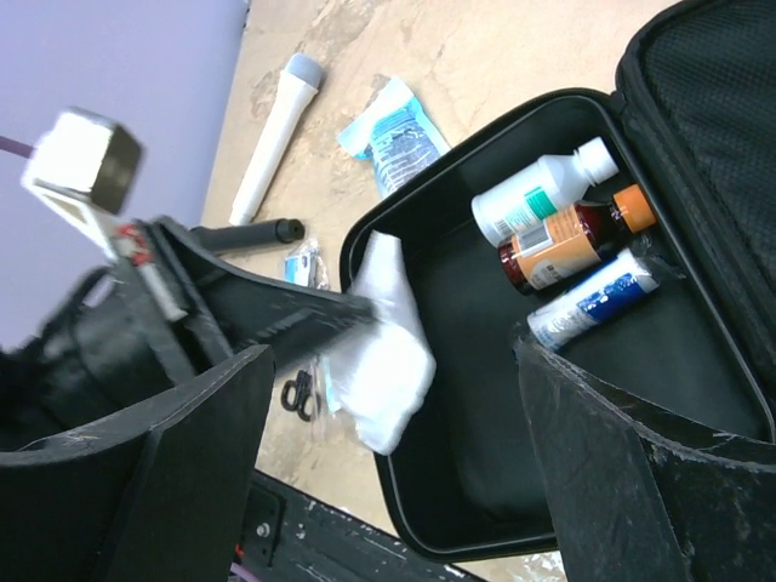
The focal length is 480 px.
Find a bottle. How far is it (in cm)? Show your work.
Position in the image: (555, 181)
Edge pixels: (477, 225), (607, 151)
Apparent span = sqrt((607 - 477)**2 + (225 - 151)**2) = 150 px
Physical span ~ 9.9 cm
Depth = focal length * physical span / apparent span = 480 * 9.9 / 150 = 31.7 cm
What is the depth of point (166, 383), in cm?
22.0
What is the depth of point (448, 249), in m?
0.42
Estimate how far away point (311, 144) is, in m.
0.60
